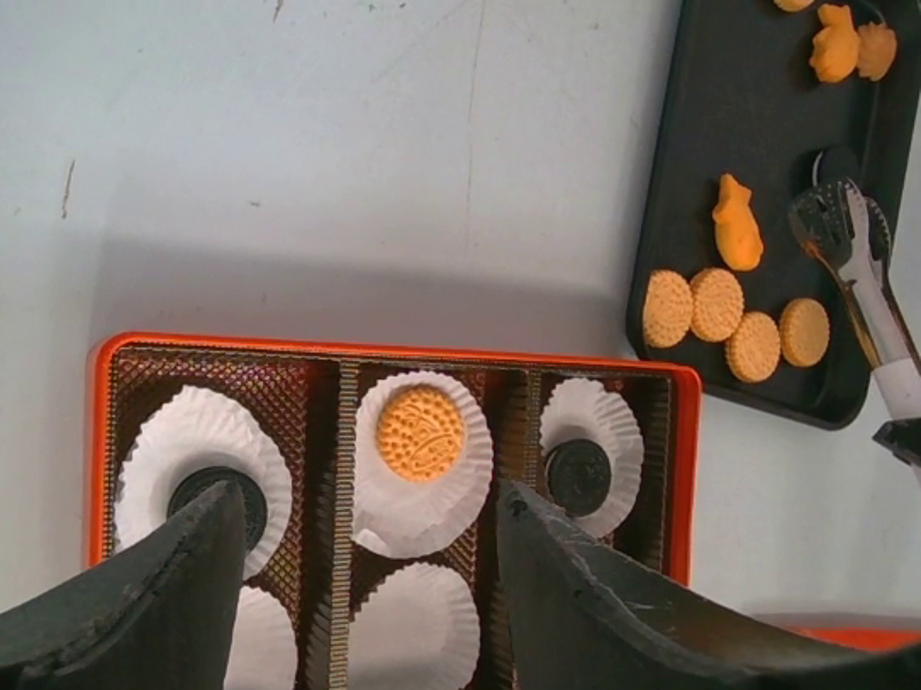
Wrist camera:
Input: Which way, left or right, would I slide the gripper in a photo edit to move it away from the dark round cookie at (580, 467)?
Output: left
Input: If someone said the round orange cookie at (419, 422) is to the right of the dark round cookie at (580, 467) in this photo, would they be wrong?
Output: yes
